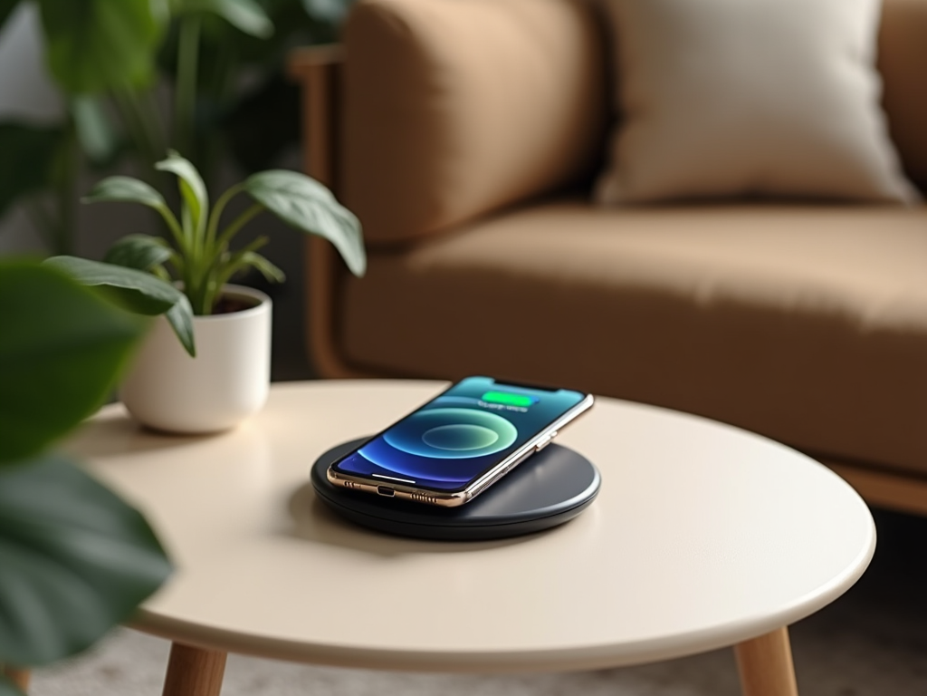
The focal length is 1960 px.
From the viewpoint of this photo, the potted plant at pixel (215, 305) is 1142 millimetres away.
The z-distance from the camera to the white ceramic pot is 1077 millimetres.
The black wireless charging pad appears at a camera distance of 935 millimetres.
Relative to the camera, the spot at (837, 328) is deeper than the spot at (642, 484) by 356 millimetres.
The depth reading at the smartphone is 991 millimetres.
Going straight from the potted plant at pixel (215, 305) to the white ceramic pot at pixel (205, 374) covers 75 millimetres.
